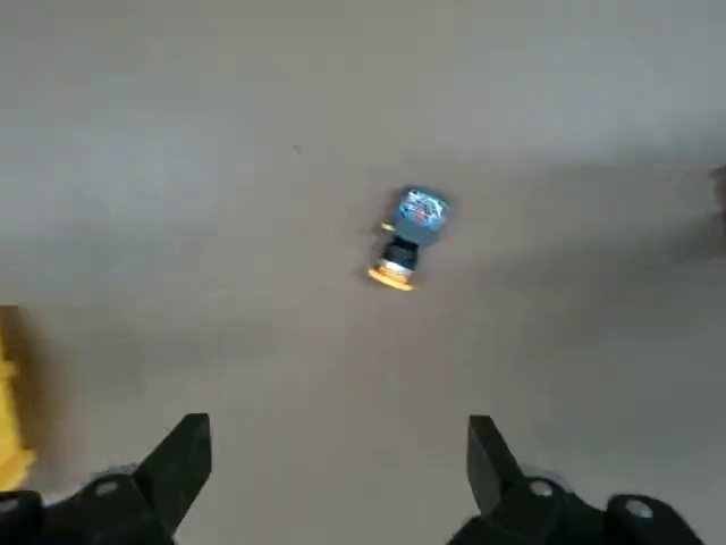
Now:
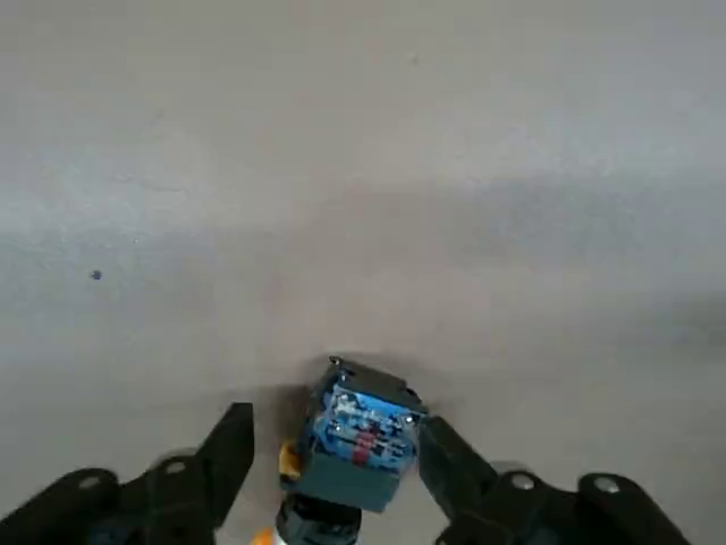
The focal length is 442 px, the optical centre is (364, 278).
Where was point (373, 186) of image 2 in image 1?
[423, 85]
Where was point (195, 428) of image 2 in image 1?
[344, 209]
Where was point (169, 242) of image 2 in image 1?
[329, 118]
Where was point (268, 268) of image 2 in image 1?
[375, 128]
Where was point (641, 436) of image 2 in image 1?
[558, 204]
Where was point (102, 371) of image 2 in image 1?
[300, 184]
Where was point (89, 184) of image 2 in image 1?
[292, 93]
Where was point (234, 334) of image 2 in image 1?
[360, 161]
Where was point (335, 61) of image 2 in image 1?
[403, 25]
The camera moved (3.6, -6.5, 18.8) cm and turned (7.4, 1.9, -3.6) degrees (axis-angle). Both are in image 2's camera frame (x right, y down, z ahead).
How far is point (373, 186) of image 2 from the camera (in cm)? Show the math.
Same point in image 1: (423, 85)
Lens distortion: small
Corrected for the turn = (423, 85) rotated by (-7.4, -1.9, 3.6) degrees = (415, 154)
Parallax in x = 415 - 373 = 42 px
Pixels from centre = 415 - 364 = 51 px
Depth = (focal length · move right - pixels from centre · move ahead) / parallax = (442 · 3.6 - 51 · 18.8) / 42 = (1591.2 - 958.8) / 42 = 632.4 / 42 = 15.1 cm
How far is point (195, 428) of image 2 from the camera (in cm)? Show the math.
Same point in image 1: (344, 209)
Lens distortion: small
Corrected for the turn = (344, 209) rotated by (-7.4, -1.9, 3.6) degrees = (332, 265)
Parallax in y = 265 - 428 = -163 px
Pixels from centre = 265 - 278 = -13 px
Depth = (focal length · move down - pixels from centre · move ahead) / parallax = (442 · (-6.5) - (-13) · 18.8) / (-163) = (-2873 - (-244.4)) / (-163) = -2628.6 / (-163) = 16.1 cm
